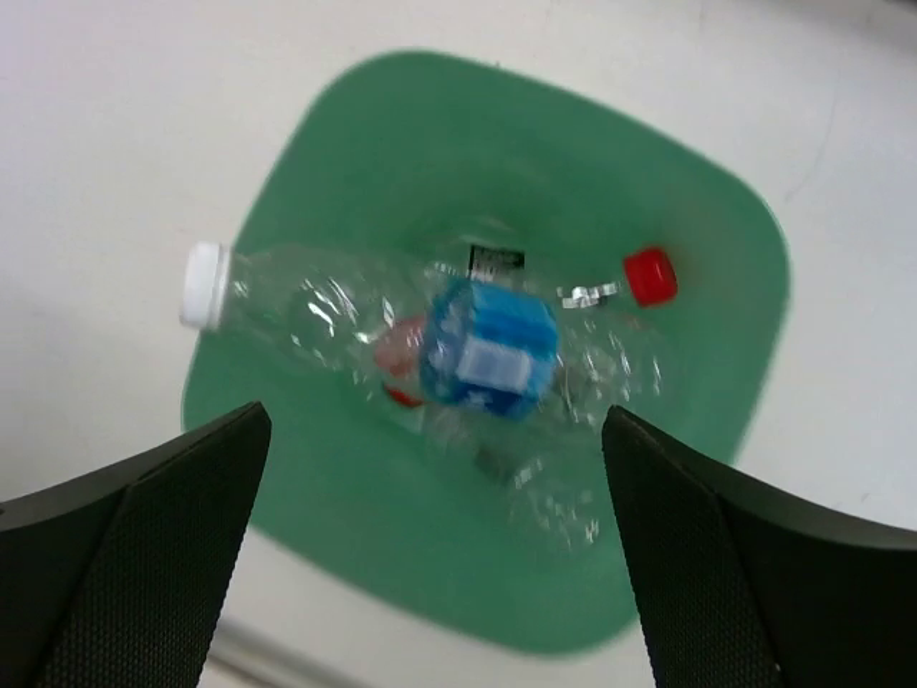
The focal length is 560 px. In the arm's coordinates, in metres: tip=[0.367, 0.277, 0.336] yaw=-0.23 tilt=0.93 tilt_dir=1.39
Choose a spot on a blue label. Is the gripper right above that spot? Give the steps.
Blue label: pixel (487, 344)
Spot straight below the gripper: (459, 398)
Error right in the picture ≈ 0.013 m
Error up in the picture ≈ 0.024 m
Picture right, in the arm's axes = (cos(yaw), sin(yaw)) = (cos(-0.23), sin(-0.23)) = (0.974, -0.228)
Picture up, in the arm's axes = (-sin(yaw), cos(yaw)) = (0.228, 0.974)
Move = error right × picture right + error up × picture up = 0.013 × (0.974, -0.228) + 0.024 × (0.228, 0.974) = (0.018, 0.020) m
New position = tip + move = (0.367, 0.277) + (0.018, 0.020) = (0.385, 0.297) m
Length of the move = √(0.018² + 0.020²) = 0.027 m
Lined up (within 0.02 m)? 0.027 ≥ 0.02, so no
